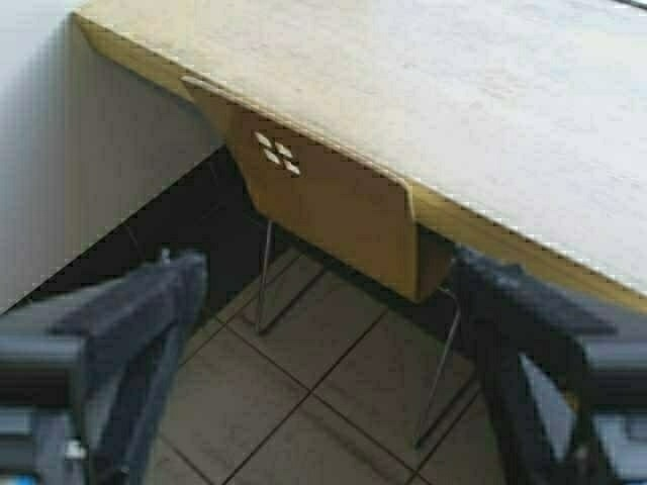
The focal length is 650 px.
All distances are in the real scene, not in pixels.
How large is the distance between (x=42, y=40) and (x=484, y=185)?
84.8 cm

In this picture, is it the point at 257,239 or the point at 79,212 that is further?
the point at 257,239

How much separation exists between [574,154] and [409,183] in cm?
20.3

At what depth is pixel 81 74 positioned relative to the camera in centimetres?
123.1

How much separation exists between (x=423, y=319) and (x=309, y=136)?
2.568ft

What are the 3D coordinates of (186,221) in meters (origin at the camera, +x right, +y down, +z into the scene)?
(-0.418, -0.007, 1.628)

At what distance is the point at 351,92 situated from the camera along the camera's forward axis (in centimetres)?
91.2

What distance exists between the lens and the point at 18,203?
1.256 m

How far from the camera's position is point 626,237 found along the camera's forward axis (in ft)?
2.295

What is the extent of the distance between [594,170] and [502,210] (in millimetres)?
127

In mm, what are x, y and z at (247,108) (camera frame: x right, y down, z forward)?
(-126, -138, 768)

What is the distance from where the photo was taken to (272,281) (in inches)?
59.98

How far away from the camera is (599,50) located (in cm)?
91.3

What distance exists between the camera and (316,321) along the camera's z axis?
1.441 meters

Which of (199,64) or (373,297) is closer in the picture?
(199,64)

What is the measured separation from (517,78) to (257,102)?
36.1cm

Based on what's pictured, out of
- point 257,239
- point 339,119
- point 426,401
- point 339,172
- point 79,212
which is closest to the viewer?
point 339,172

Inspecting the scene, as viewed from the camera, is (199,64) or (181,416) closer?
(199,64)

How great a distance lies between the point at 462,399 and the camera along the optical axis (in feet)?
4.245

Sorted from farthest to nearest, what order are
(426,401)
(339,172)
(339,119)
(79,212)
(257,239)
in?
(257,239)
(79,212)
(426,401)
(339,119)
(339,172)

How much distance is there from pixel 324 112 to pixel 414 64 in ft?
0.515

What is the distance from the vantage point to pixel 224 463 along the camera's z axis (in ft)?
4.124

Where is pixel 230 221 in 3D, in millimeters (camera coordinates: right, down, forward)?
(-311, -7, 1652)
